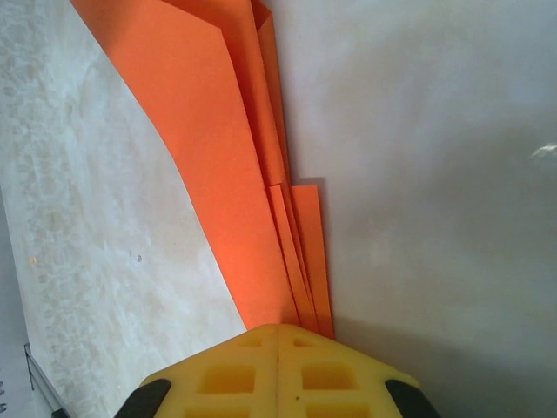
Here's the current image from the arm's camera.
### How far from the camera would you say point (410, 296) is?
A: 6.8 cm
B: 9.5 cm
A: 6.8 cm

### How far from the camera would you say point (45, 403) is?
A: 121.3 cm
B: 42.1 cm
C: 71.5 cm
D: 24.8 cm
B: 42.1 cm

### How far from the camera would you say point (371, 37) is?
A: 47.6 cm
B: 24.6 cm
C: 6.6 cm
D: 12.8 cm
C: 6.6 cm

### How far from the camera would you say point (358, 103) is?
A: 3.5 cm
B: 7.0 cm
B: 7.0 cm

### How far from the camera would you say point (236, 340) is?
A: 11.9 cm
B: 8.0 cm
B: 8.0 cm

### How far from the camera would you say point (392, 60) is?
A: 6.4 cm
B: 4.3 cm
A: 6.4 cm

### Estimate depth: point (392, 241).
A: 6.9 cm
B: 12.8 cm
A: 6.9 cm

